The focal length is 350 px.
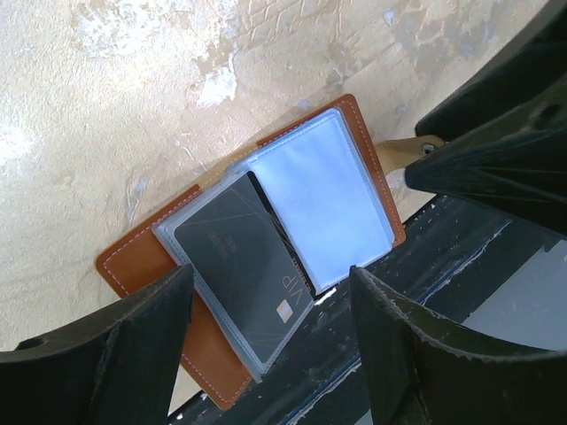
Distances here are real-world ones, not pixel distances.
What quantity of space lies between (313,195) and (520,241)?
0.704 feet

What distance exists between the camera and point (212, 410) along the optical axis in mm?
215

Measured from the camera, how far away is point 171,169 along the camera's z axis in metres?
0.174

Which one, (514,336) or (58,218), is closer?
(58,218)

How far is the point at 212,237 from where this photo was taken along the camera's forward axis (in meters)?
0.154

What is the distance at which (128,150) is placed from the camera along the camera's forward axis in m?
0.164

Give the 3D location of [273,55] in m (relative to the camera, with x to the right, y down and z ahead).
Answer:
(-0.008, -0.084, 0.180)

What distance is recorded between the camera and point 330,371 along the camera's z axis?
0.806ft

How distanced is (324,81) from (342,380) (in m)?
0.203

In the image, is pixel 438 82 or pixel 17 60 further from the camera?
pixel 438 82

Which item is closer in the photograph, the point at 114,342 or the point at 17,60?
the point at 114,342

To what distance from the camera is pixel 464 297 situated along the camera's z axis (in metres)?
0.281

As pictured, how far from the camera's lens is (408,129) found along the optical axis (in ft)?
0.745

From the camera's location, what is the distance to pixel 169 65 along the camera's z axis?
162mm

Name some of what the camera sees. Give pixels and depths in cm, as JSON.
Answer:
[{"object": "dark credit card", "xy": [239, 257], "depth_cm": 16.5}]

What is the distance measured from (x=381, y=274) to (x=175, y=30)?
194mm

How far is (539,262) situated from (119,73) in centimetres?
35.9

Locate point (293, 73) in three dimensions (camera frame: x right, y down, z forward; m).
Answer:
(0.002, -0.077, 0.187)
